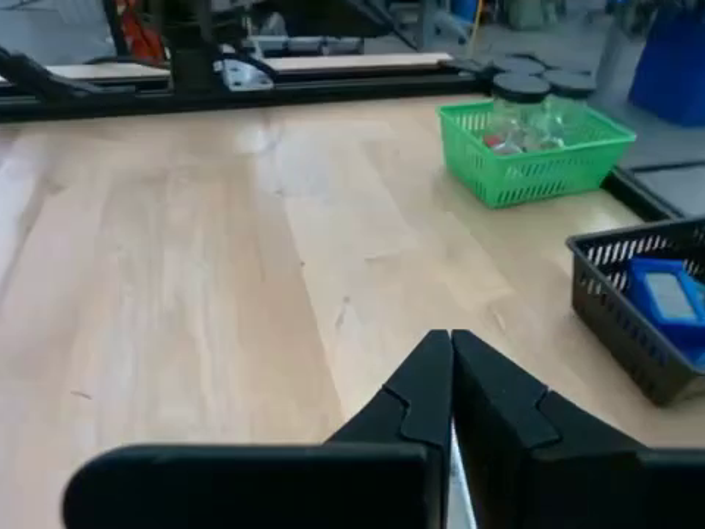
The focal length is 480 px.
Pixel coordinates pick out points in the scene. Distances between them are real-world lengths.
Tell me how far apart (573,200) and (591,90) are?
98mm

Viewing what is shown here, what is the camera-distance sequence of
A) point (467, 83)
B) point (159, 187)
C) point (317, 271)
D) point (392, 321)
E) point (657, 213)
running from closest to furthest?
point (392, 321) → point (317, 271) → point (657, 213) → point (159, 187) → point (467, 83)

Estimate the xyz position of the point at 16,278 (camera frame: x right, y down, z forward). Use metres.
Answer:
(-0.226, 0.010, 0.344)

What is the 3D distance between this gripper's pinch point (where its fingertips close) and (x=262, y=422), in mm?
175

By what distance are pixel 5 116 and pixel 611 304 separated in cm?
59.9

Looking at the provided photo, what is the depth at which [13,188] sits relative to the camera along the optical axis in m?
0.43

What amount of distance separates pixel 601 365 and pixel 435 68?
0.52m

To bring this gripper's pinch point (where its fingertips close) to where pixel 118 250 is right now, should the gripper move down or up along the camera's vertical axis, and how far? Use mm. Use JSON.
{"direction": "up", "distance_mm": 29}

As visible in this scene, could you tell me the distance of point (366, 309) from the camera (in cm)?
32.0

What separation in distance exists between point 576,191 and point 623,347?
213 millimetres

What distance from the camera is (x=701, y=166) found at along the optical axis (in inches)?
89.21

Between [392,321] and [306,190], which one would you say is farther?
[306,190]

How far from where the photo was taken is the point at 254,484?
0.119ft

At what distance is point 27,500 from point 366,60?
62.6 centimetres

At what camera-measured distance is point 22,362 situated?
0.946ft

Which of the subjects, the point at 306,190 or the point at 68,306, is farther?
the point at 306,190

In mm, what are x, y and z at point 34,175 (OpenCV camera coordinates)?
(-281, -79, 451)

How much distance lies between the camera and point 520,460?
58mm

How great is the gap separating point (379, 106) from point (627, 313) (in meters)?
0.43

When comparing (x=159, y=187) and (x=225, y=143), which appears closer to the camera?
(x=159, y=187)

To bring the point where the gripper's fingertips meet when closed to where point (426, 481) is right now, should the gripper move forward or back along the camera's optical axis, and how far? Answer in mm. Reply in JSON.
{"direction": "back", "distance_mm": 73}

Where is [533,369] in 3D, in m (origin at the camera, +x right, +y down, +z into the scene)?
(0.111, 0.064, 0.280)

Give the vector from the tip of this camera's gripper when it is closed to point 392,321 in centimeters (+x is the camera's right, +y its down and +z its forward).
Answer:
(0.5, 1.8, 20.5)

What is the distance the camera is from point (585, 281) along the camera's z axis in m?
0.29

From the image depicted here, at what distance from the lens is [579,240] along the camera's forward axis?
0.29 m

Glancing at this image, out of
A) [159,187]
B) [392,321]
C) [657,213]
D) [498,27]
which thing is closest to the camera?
[392,321]

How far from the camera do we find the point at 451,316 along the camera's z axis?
1.032 feet
